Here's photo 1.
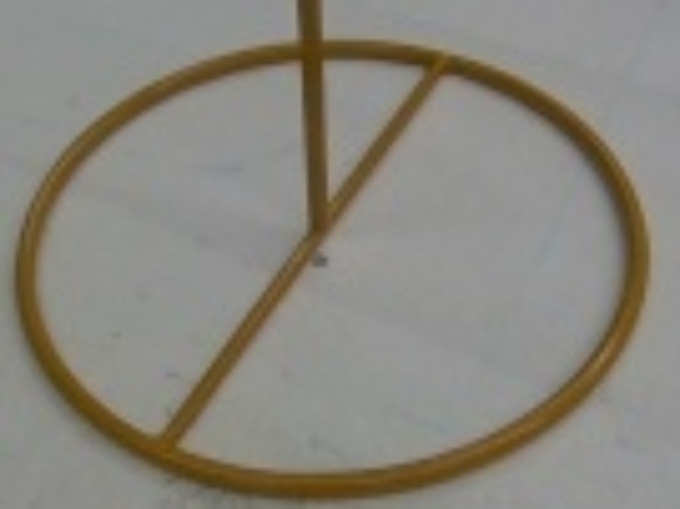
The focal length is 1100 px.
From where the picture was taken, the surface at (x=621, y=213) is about 284 millimetres away.
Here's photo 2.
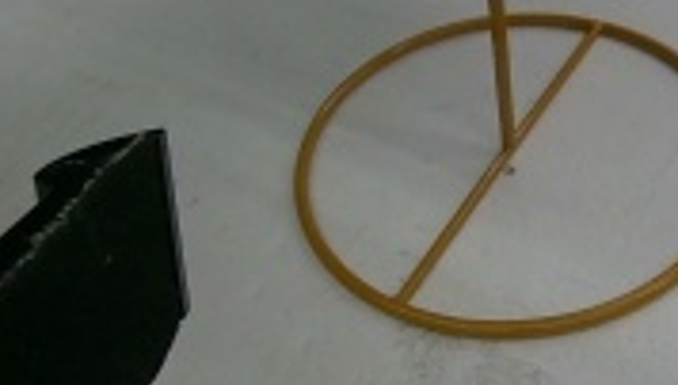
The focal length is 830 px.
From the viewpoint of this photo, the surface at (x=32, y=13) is 436 millimetres away.
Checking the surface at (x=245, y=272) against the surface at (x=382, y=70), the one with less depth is the surface at (x=245, y=272).
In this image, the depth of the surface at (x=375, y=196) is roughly 294 millimetres.
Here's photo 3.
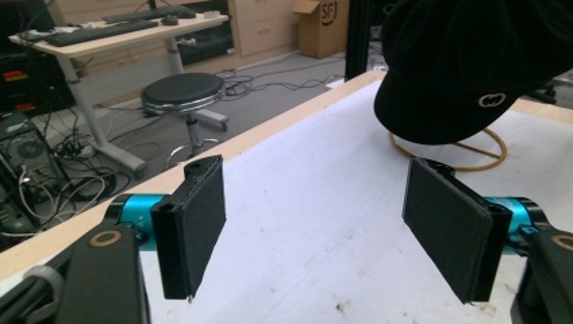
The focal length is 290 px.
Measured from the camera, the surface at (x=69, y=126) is 1872 millimetres away.
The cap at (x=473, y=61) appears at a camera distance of 276 millimetres.
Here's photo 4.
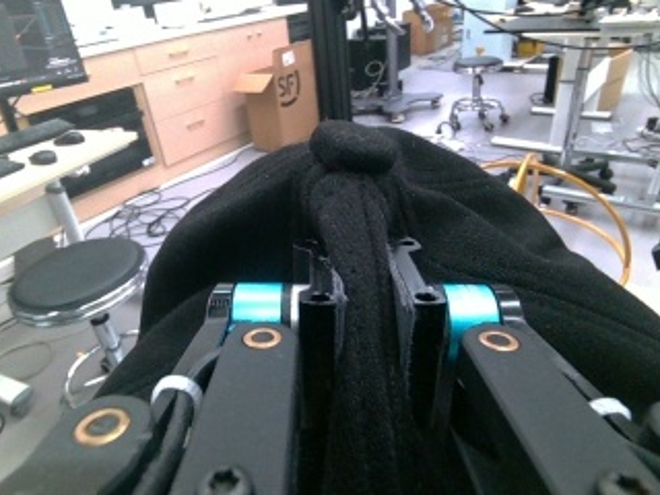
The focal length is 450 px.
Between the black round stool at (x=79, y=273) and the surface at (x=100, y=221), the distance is 1523 millimetres.
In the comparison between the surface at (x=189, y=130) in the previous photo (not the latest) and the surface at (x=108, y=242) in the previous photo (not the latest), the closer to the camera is the surface at (x=108, y=242) in the previous photo (not the latest).
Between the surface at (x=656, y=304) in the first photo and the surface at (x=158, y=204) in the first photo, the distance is 129 millimetres.
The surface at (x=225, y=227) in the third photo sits 315 millimetres from the camera.
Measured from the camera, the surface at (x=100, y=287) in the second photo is 81 millimetres away.
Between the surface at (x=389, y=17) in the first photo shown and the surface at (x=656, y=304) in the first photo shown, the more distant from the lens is the surface at (x=389, y=17) in the first photo shown.
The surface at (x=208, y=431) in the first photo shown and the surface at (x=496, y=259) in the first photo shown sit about 84 millimetres from each other.
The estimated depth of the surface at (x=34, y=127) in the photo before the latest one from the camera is 1233 millimetres.
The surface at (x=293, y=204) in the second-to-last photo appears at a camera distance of 340 millimetres.
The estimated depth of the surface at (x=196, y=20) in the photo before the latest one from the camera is 1449 millimetres.
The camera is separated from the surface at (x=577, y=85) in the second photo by 310 millimetres.
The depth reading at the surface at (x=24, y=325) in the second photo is 70 millimetres.
